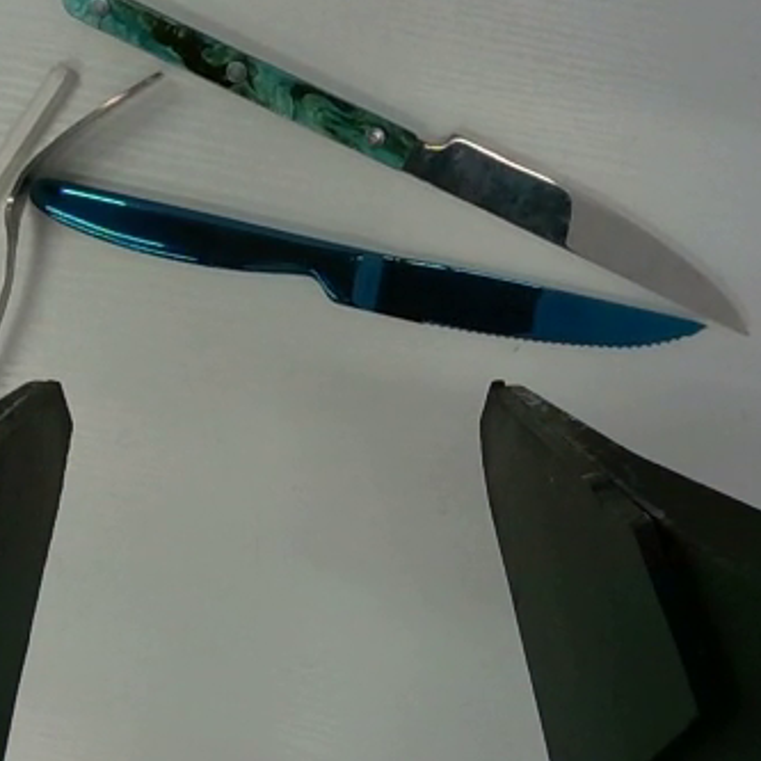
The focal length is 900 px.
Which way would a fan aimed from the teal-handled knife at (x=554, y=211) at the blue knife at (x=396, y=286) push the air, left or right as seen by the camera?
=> left
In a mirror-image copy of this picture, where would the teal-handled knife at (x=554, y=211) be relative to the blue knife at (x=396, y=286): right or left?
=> left
